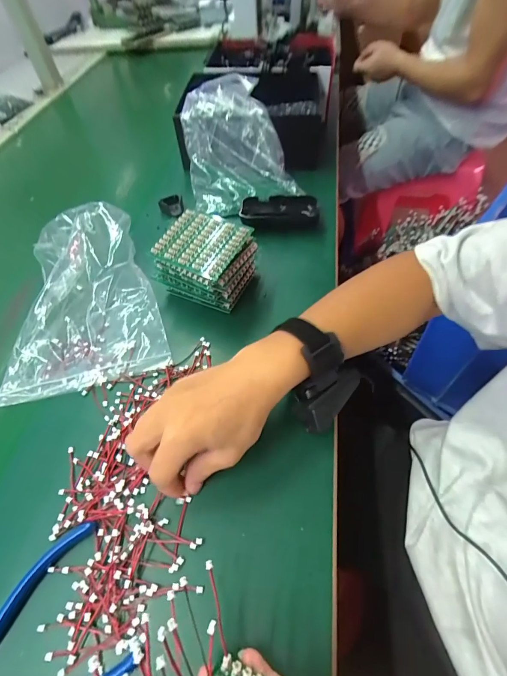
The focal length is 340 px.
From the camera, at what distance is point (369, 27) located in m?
1.02

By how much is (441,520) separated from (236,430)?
27.7 centimetres

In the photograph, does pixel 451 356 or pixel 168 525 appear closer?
pixel 168 525

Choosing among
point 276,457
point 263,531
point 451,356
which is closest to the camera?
point 263,531

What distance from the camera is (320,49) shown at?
828mm

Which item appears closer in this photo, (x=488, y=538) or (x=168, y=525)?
(x=168, y=525)

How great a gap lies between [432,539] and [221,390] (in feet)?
0.96

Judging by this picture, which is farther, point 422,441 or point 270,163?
point 270,163

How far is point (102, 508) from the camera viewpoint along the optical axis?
0.928ft

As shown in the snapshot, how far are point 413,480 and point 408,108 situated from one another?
1.02 metres

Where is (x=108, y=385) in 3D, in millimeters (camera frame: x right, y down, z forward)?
(-151, 50, 354)

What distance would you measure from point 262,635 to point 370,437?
298 millimetres

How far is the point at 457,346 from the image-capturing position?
558mm

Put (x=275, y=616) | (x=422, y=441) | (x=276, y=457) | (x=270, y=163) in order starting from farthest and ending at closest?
(x=270, y=163) > (x=422, y=441) > (x=276, y=457) > (x=275, y=616)

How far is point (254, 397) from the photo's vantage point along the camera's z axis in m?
0.26

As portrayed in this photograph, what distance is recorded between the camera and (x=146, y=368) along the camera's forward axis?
1.191 ft

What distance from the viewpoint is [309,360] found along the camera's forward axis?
0.28 m

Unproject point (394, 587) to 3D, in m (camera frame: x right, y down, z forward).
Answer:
(0.169, 0.299, 0.406)

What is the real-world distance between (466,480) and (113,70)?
5.328 ft

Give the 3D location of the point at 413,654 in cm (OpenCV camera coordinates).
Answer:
(17.1, 33.7, 36.1)

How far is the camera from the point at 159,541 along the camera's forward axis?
26.9cm

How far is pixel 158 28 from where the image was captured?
1223 mm

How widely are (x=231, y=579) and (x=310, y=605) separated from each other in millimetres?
60
